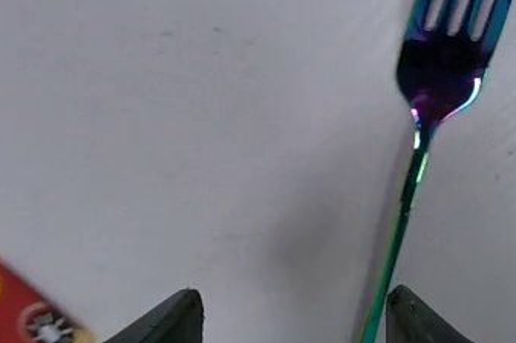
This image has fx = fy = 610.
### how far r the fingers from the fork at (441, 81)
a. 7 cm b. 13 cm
a. 7 cm

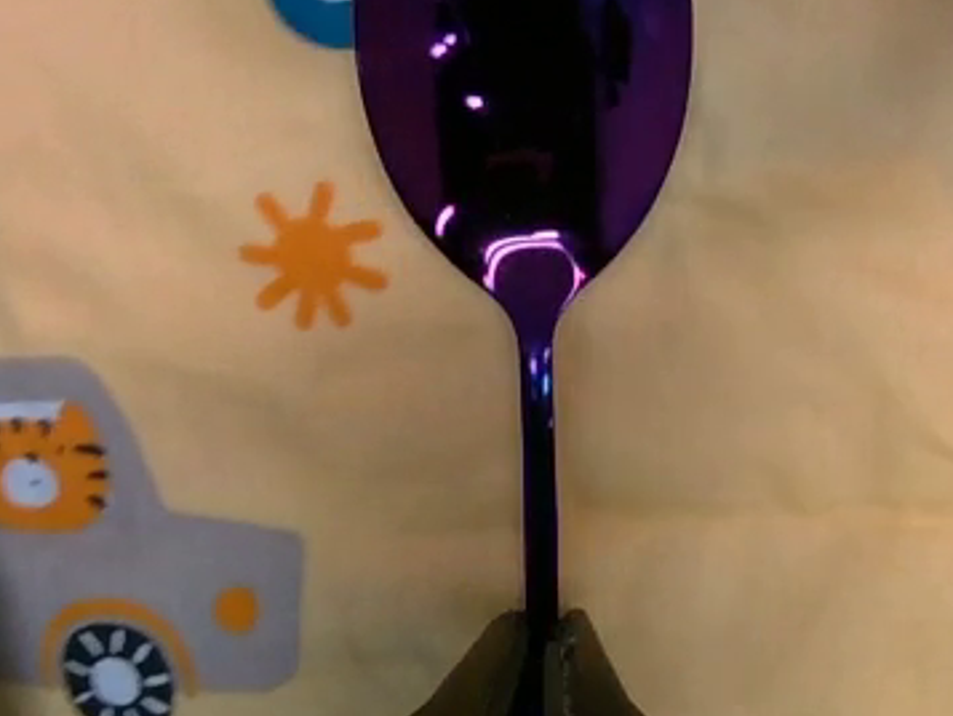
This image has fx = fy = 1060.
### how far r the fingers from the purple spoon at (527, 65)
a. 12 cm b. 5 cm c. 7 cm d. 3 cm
c. 7 cm

